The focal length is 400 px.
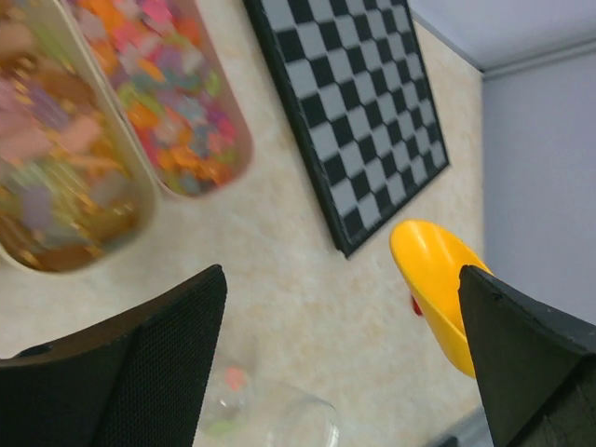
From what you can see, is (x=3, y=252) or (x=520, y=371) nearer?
(x=520, y=371)

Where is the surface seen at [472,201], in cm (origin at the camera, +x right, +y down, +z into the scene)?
(35.4, -4.4, 78.2)

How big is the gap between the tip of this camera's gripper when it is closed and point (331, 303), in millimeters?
358

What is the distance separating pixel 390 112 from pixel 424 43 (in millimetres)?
207

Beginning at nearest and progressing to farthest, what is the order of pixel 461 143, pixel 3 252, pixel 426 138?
pixel 3 252, pixel 426 138, pixel 461 143

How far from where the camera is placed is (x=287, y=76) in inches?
16.89

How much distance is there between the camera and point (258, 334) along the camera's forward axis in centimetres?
42.1

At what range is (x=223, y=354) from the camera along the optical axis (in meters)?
0.394

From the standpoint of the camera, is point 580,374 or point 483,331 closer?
point 580,374

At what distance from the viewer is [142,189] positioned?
1.027 ft

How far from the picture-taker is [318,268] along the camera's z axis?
481mm

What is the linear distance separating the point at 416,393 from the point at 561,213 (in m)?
0.468

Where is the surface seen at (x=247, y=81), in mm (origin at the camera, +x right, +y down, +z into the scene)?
(-51, -146, 420)

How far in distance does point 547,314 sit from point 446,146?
62.6cm

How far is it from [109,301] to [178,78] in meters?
0.185

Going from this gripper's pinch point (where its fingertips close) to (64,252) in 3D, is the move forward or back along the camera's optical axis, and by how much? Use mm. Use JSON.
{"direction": "forward", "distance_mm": 133}

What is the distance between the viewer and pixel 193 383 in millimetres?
119

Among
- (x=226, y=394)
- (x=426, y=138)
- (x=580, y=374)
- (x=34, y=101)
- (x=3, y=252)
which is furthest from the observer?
(x=426, y=138)

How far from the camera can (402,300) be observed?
1.977ft

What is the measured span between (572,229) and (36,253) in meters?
0.848

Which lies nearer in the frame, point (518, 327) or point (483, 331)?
point (518, 327)

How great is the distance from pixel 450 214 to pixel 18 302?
2.087 feet

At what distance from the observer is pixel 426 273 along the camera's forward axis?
221mm

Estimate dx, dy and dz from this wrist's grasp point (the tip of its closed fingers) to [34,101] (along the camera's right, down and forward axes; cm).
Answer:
(-18.2, -9.7, 12.5)

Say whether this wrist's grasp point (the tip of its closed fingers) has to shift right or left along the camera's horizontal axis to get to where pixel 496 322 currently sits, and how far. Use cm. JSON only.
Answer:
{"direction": "right", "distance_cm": 3.9}

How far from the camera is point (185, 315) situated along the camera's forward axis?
0.113 meters

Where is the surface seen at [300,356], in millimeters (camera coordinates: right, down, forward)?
(4, 151, 459)
